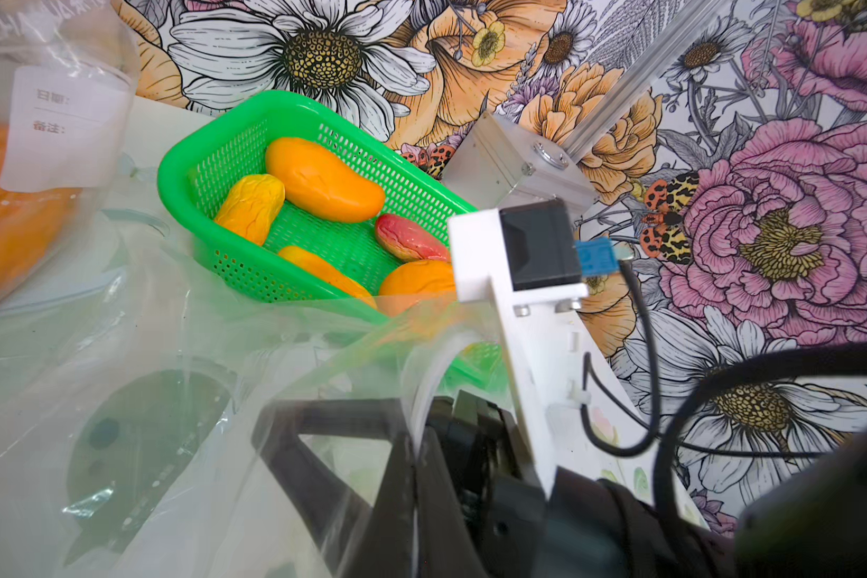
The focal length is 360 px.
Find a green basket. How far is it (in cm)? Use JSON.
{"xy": [220, 154], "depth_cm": 34.5}
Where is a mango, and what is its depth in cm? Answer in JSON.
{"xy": [326, 187], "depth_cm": 43.2}
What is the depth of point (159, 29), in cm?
39.8
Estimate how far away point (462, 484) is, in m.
0.12
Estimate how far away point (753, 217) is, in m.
0.57
